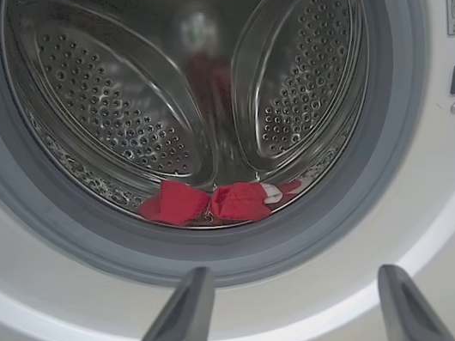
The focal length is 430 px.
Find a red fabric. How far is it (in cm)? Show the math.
Pixel: (175, 205)
Edges: (167, 223), (182, 183)
Size in the image = √((182 - 167)² + (223 - 183)²) = 43 px
True size ≈ 3.8 cm
Distance from the camera = focal length × true size / size in the image = 430 × 3.8 / 43 = 38.0 cm
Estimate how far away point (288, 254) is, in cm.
34.3
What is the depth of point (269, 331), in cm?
38.1
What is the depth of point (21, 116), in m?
0.29
